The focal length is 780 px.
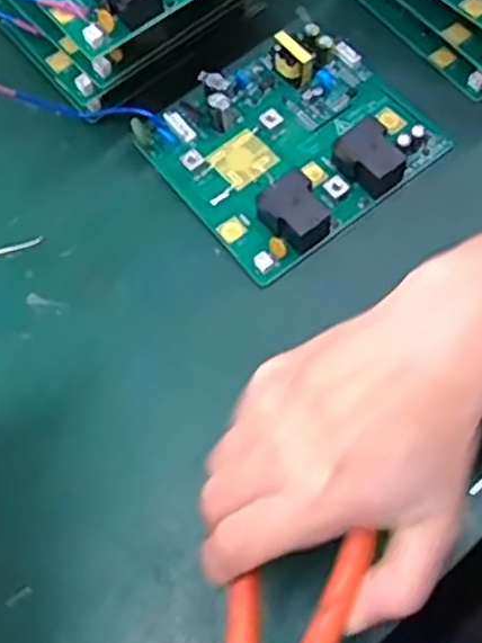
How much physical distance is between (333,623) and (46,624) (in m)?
0.13

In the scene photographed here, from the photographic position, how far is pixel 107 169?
16.28 inches

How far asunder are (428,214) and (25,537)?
238mm

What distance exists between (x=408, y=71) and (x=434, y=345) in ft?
0.72

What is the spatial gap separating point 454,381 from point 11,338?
0.21 metres

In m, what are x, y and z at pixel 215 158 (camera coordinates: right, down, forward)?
(-0.014, -0.088, 0.410)

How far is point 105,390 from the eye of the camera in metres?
0.36

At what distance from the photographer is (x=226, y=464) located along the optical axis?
0.932 feet

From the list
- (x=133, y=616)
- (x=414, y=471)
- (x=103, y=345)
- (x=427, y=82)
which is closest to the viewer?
(x=414, y=471)

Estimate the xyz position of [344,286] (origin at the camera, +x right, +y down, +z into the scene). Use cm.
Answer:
(4.9, -1.8, 37.7)

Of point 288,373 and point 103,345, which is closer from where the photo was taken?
point 288,373

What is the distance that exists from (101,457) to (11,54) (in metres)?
0.24

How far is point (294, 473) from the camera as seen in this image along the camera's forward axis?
0.836 ft

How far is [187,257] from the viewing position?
1.280 feet

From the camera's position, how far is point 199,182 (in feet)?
1.32

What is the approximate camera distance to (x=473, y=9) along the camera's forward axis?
0.37 meters

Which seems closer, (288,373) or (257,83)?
(288,373)

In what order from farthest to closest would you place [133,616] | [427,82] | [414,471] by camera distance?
[427,82] > [133,616] > [414,471]

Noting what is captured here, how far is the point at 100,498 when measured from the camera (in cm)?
35.0

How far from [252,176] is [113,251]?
8.2cm

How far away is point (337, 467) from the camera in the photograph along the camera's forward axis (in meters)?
0.26

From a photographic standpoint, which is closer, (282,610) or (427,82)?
(282,610)

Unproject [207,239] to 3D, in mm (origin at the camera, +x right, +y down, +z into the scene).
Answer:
(-17, -42, 392)
